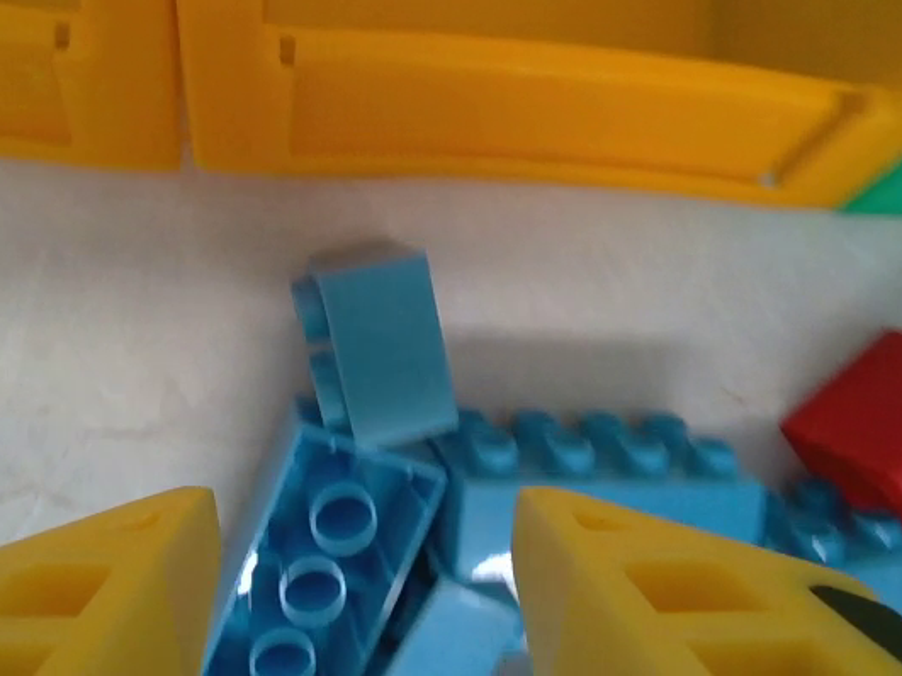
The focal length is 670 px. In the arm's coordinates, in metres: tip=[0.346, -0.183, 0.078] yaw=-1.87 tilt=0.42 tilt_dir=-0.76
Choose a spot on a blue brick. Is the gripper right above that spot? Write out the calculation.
Blue brick: pixel (367, 315)
Going straight down, the gripper lands at: (332, 446)
Gap right in the image ≈ 0.005 m
Gap up in the image ≈ 0.025 m
Image right, in the arm's axes = (cos(yaw), sin(yaw)) = (cos(-1.87), sin(-1.87)) = (-0.295, -0.956)
Image up, in the arm's axes = (-sin(yaw), cos(yaw)) = (0.956, -0.295)
Move = gap right · image right + gap up · image up = 0.005 · (-0.295, -0.956) + 0.025 · (0.956, -0.295) = (0.022, -0.012) m
New position = tip + move = (0.346, -0.183) + (0.022, -0.012) = (0.368, -0.195) m
Distance to move = √(0.022² + (-0.012)²) = 0.025 m
Lined up (within 0.02 m)? 0.025 ≥ 0.02, so no
